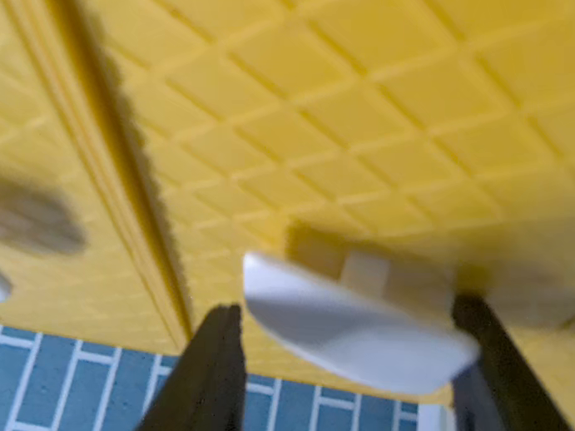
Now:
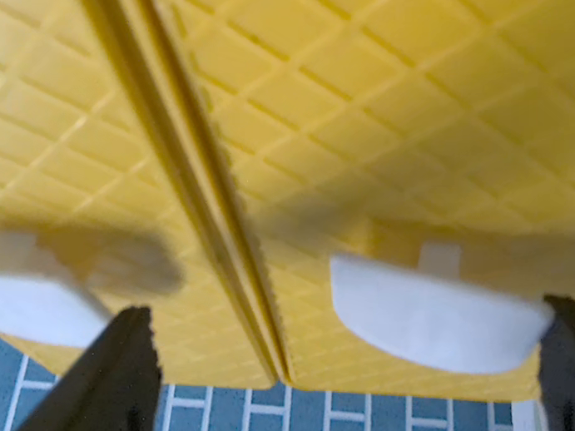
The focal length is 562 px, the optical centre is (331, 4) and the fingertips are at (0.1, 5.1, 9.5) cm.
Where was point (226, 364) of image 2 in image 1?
[131, 327]
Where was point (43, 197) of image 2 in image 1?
out of view
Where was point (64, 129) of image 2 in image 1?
out of view
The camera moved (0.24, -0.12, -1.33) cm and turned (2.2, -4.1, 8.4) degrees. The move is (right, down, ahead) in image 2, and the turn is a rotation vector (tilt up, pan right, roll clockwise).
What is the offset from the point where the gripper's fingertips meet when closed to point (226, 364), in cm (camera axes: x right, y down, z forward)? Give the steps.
In image 1: (131, 327)
Lens distortion: small, but non-square pixels can throw off triangulation
Estimated depth ~ 18.1 cm
Right of the camera ~ -3.4 cm
Down from the camera ~ 10.8 cm
From the fingertips = (right, down, depth) - fingertips = (-3.4, 10.8, 18.1) - (0.1, 5.1, 9.5) = (-3.5, 5.7, 8.6) cm
Between the fingers? no
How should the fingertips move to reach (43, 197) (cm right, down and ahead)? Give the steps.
In image 1: out of view, so can't triangulate
Estimated depth ~ 10.6 cm
Right of the camera ~ -5.5 cm
Down from the camera ~ 3.4 cm
From the fingertips = (right, down, depth) - fingertips = (-5.5, 3.4, 10.6) - (0.1, 5.1, 9.5) = (-5.6, -1.7, 1.1) cm
Between the fingers? no
